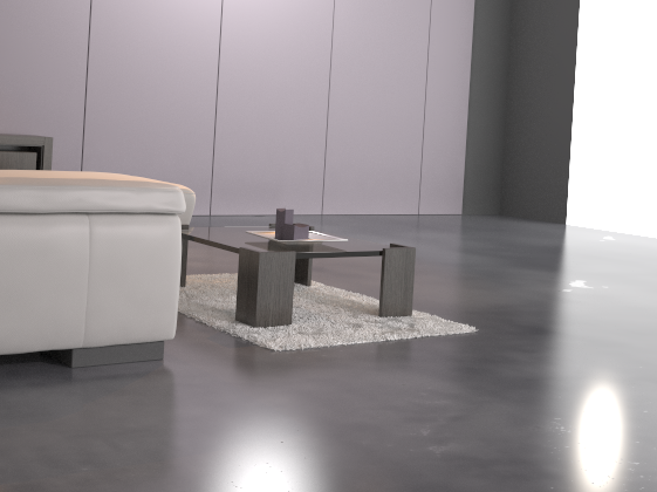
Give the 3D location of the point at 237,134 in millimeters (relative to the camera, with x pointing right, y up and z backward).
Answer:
(-699, 860, -8018)

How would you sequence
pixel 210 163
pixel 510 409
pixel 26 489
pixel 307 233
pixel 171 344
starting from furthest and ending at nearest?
1. pixel 210 163
2. pixel 307 233
3. pixel 171 344
4. pixel 510 409
5. pixel 26 489

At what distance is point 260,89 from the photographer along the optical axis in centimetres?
808

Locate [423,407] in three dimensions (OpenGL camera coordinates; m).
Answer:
(0.26, -0.43, -2.86)

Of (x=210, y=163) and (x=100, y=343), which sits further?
(x=210, y=163)

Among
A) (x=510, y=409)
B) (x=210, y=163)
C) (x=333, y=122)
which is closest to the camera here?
(x=510, y=409)

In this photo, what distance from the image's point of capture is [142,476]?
2.25m

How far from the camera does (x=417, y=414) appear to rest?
2.79 m

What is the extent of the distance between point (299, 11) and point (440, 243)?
7.99ft

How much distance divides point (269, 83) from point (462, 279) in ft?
11.1

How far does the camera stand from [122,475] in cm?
225

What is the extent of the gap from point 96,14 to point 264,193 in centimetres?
188

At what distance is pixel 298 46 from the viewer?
820cm

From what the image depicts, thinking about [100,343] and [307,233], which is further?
[307,233]

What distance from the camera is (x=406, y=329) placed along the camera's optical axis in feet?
12.7

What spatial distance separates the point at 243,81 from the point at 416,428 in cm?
567

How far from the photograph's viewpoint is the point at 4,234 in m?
2.94

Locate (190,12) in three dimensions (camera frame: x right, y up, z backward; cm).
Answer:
(-102, 173, -768)

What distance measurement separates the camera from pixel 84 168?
7.42m

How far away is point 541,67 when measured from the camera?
9.10 m

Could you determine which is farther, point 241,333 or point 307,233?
point 307,233

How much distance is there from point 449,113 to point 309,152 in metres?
1.48

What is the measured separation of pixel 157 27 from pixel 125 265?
476cm
